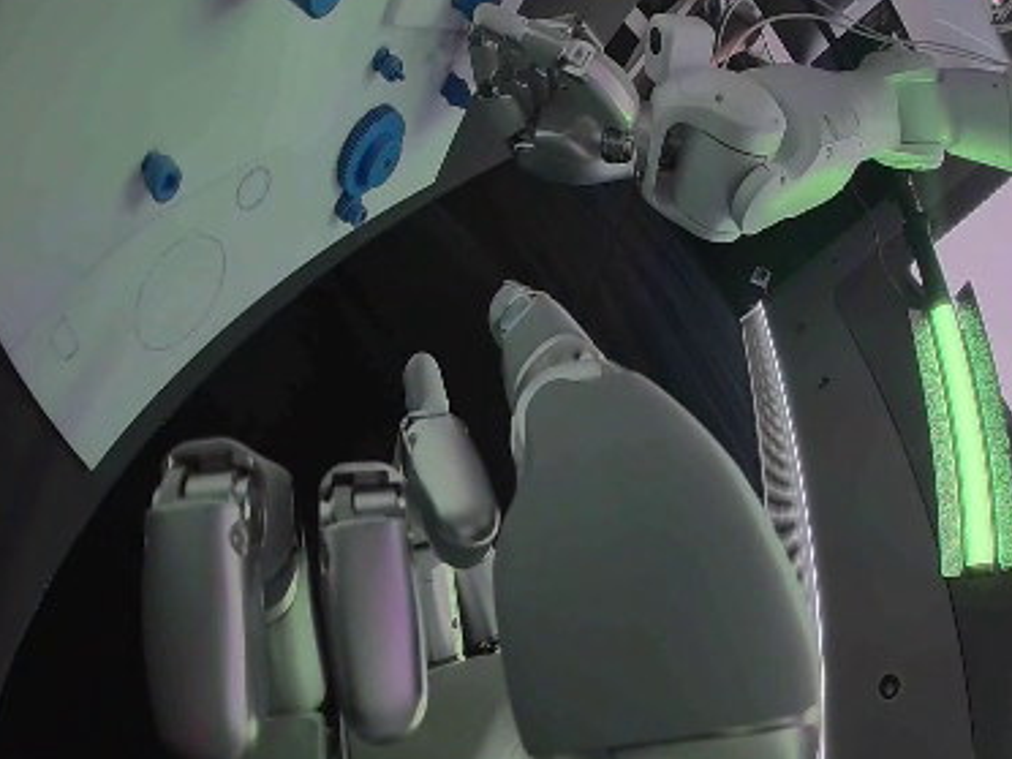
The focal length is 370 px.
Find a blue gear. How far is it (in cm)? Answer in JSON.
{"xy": [371, 153], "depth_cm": 21.6}
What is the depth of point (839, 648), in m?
0.90
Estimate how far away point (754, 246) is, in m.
2.09
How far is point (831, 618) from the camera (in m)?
0.98
